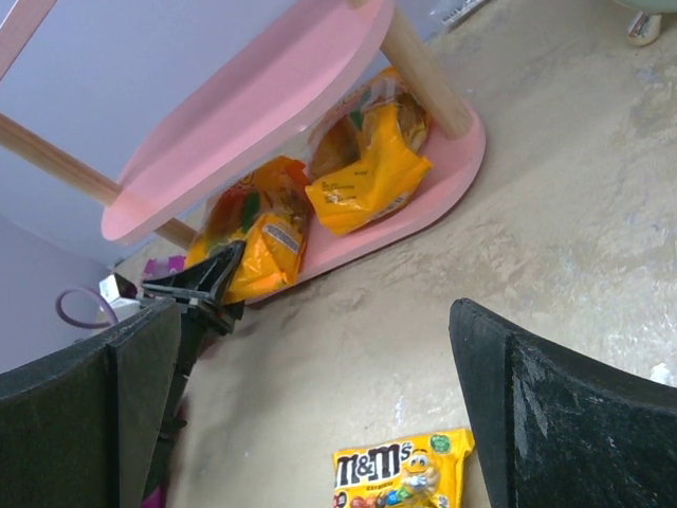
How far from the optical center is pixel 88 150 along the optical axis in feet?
2.521

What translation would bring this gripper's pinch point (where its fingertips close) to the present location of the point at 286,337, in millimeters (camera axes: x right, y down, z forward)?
(-53, 77, 372)

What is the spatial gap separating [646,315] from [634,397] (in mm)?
287

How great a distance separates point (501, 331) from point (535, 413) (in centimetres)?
2.3

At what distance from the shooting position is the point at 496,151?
0.455m

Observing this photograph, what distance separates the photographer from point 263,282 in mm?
488

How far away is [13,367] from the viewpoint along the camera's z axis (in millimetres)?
779

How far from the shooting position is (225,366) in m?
0.564

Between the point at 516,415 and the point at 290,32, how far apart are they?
0.399 m

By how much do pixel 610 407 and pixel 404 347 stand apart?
35.2 centimetres

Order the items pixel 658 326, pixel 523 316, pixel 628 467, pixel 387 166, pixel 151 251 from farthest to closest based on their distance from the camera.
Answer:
1. pixel 151 251
2. pixel 387 166
3. pixel 523 316
4. pixel 658 326
5. pixel 628 467

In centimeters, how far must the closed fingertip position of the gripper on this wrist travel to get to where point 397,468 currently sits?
24.4

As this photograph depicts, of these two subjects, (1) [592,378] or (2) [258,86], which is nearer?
(1) [592,378]

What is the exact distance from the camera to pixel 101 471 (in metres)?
0.093

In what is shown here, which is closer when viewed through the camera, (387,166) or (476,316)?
(476,316)

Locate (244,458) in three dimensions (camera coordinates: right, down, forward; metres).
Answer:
(-0.099, 0.215, 0.473)

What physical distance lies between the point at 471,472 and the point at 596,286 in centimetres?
16.1

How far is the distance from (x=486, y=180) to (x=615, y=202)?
117mm

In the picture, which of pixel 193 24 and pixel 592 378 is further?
pixel 193 24

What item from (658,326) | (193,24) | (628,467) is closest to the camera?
(628,467)

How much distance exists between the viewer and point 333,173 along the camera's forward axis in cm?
44.2

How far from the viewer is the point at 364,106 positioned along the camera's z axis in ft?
1.387

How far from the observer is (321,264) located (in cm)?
49.9

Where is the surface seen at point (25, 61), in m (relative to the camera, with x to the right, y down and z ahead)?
(-0.453, -0.278, 0.643)

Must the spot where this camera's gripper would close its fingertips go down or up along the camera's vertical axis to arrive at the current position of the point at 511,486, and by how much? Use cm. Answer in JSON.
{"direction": "down", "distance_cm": 3.5}

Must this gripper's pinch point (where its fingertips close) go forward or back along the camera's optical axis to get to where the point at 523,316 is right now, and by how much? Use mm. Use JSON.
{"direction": "forward", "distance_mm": 213}

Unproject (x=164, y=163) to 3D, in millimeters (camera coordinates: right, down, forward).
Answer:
(-182, -94, 471)
